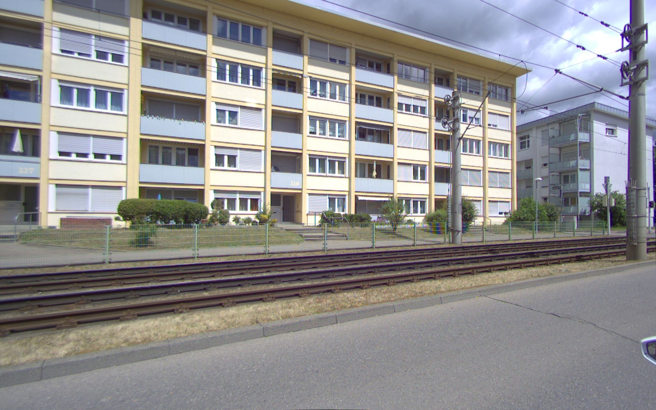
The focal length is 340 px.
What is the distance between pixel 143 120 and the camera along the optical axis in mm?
18956

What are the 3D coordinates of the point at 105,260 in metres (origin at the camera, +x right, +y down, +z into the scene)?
(-6.72, 1.50, 10.02)

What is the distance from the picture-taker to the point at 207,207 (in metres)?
20.3

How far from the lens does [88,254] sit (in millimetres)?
11093

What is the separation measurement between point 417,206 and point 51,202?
78.1ft

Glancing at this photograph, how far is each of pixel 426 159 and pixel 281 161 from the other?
12319mm

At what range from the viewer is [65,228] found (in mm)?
15292

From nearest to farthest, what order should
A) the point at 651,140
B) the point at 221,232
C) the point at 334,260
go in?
the point at 334,260 → the point at 221,232 → the point at 651,140

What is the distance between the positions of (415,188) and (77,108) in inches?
894

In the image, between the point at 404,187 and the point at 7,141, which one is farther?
the point at 404,187

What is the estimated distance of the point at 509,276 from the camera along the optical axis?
7.47 meters

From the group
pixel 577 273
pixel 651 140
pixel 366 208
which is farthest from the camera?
pixel 651 140

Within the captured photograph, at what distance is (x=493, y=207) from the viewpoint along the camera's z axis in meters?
31.3

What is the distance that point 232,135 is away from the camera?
21186mm

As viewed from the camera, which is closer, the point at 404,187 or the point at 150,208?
the point at 150,208

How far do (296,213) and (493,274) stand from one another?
16889mm

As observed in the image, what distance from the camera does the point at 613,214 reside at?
36.4m

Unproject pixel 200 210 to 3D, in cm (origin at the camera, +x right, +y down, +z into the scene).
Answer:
(-718, 19, 1857)

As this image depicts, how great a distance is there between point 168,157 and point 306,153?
8.71 metres

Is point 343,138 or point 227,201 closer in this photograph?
point 227,201

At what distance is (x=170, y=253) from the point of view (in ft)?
38.5

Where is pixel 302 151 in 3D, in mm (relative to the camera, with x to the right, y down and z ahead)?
(-1934, -3671, 22911)

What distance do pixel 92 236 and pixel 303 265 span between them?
9.99 metres
